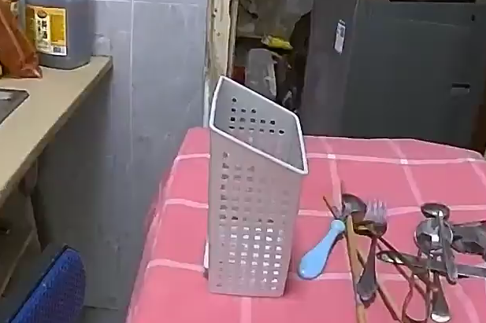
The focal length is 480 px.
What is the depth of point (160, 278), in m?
0.423
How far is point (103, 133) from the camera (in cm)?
124.3
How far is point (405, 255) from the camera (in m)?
0.498
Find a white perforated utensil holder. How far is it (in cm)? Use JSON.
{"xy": [253, 201], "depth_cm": 39.5}
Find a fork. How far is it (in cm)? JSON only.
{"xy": [376, 219], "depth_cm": 55.9}
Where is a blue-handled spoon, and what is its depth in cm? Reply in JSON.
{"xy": [320, 251], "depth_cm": 49.4}
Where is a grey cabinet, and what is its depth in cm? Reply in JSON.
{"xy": [396, 58], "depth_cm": 173.6}
